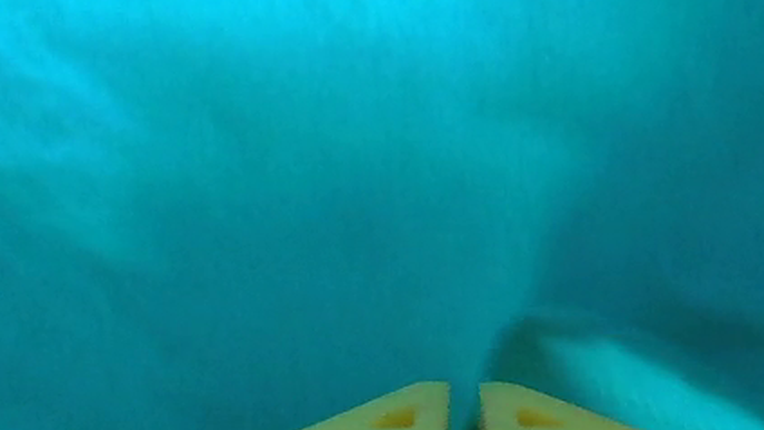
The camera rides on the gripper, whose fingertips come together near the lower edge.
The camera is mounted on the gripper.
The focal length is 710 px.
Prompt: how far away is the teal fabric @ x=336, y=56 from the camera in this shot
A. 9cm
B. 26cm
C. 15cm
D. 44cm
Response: C.

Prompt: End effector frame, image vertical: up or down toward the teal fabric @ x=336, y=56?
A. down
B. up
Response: B.

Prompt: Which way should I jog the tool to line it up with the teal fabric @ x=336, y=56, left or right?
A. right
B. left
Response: B.

